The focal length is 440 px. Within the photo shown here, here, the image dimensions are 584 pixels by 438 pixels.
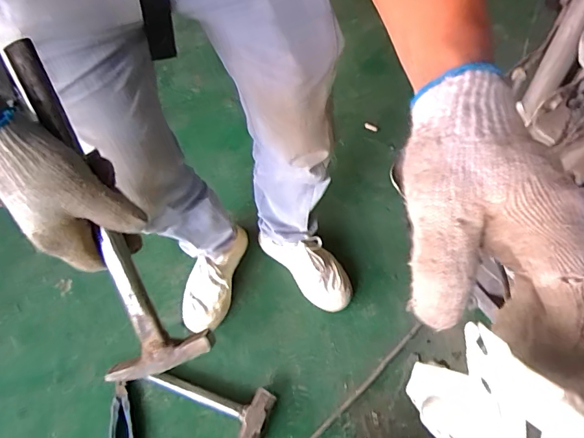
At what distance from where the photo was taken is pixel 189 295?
98.1 centimetres

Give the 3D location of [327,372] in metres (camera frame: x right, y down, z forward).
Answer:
(0.072, 0.320, 0.916)

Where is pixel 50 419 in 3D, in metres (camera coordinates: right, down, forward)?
(-0.497, 0.413, 0.893)

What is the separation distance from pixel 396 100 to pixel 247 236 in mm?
619

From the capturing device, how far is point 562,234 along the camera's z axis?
0.188m

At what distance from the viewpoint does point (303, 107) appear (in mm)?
601

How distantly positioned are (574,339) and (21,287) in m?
1.215

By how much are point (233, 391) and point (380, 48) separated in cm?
107.1

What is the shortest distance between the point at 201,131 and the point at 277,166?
2.282ft

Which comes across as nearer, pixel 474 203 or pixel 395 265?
pixel 474 203

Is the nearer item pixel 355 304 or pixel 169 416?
pixel 169 416

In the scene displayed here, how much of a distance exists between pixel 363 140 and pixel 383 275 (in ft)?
1.305

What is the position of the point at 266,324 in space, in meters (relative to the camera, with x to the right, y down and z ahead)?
(-0.058, 0.236, 0.977)

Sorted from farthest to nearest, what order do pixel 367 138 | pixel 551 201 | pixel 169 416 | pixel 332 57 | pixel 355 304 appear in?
pixel 367 138
pixel 355 304
pixel 169 416
pixel 332 57
pixel 551 201

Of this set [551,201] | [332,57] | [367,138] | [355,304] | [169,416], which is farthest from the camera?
[367,138]

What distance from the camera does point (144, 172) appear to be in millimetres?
589

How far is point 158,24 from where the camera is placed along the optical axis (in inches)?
19.58

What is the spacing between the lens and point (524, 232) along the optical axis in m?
0.194

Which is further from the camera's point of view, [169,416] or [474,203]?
[169,416]

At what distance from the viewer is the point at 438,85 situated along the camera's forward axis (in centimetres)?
23.3

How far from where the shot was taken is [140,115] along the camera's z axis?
0.579 m

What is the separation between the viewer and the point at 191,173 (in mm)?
769

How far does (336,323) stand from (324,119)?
20.07 inches
